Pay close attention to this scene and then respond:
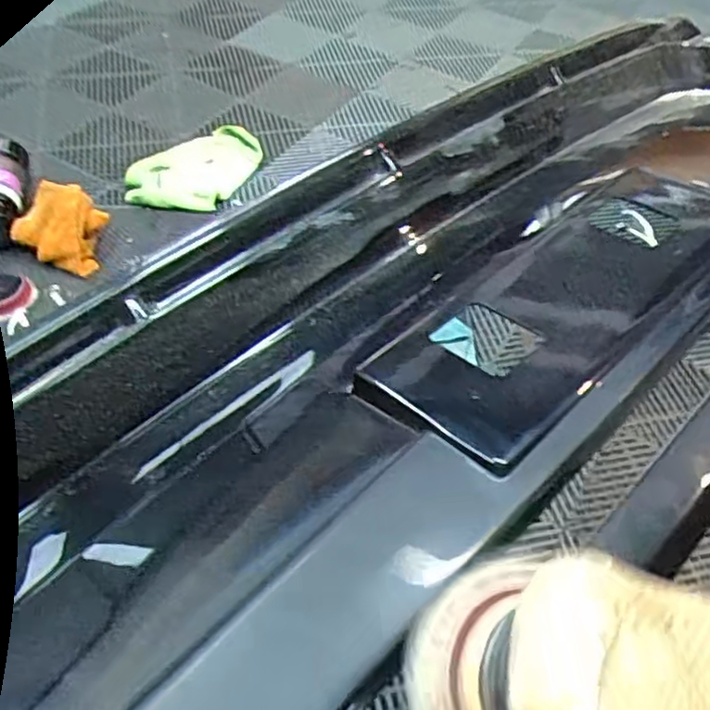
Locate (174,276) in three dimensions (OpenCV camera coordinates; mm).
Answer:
(-125, -54, 476)

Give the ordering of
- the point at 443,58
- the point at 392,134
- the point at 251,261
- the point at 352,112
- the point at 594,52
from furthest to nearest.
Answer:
the point at 443,58 > the point at 352,112 > the point at 594,52 > the point at 392,134 > the point at 251,261

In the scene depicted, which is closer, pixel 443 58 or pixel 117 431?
pixel 117 431

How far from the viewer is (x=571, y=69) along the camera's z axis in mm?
694

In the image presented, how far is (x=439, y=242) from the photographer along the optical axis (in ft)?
1.945

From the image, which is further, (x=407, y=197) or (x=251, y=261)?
(x=407, y=197)

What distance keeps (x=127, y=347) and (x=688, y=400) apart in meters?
0.362

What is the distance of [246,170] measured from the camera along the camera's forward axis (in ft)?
4.328

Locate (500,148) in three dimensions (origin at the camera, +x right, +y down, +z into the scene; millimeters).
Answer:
(135, -191, 637)

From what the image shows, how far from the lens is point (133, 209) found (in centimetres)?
122.9

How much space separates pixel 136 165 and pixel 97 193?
9.5cm

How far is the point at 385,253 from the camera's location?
56.8cm

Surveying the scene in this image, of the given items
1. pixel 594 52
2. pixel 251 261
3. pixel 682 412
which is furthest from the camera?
pixel 594 52

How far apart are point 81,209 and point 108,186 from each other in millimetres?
153

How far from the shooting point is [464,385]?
0.422 meters

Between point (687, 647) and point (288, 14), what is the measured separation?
180.6cm

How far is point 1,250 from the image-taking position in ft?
3.592

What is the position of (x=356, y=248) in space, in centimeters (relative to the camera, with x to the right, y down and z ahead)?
(0.1, -8.5, 54.9)

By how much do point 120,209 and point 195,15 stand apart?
0.809 m

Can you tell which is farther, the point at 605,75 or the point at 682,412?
the point at 605,75

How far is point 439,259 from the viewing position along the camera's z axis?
59.5 cm

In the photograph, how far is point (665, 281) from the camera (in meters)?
0.488

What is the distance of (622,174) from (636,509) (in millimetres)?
416
